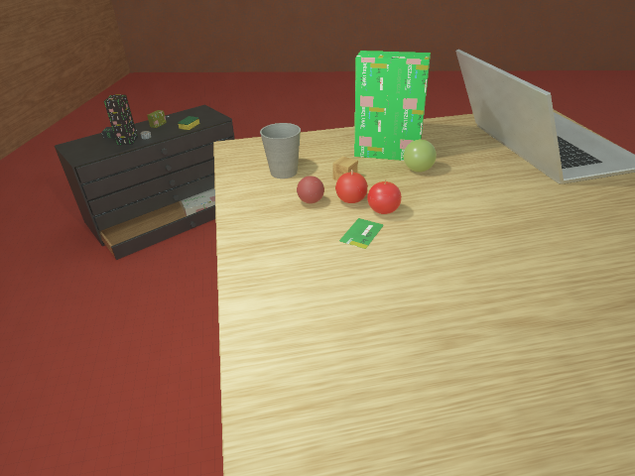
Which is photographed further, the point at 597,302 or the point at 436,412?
the point at 597,302

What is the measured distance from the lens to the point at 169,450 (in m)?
1.300

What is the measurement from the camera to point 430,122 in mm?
1281

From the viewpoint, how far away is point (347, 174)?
3.015 ft

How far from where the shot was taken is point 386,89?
1.005m

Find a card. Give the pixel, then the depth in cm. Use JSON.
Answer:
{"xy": [361, 233], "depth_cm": 85.1}

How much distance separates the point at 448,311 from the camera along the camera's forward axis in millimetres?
680

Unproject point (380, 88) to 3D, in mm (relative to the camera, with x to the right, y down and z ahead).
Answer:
(139, -330, 1007)

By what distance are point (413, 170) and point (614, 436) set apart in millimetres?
647

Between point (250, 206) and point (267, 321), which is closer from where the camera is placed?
point (267, 321)

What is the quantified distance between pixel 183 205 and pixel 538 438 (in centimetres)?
204.0

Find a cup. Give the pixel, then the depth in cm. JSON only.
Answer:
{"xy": [282, 149], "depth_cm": 98.5}

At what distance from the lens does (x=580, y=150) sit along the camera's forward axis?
3.535 feet

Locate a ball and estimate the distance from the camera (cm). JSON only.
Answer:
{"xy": [420, 156], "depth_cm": 99.4}

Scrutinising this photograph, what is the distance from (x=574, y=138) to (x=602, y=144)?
0.205 feet

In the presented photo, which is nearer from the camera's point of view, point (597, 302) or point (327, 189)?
point (597, 302)

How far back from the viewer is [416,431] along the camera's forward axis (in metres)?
0.526

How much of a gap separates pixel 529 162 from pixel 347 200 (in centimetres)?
46.4

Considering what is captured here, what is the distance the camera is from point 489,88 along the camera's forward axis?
1052mm

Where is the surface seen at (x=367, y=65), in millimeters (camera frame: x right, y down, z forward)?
(108, -373, 986)

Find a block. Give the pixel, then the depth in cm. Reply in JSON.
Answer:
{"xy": [343, 167], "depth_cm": 99.2}
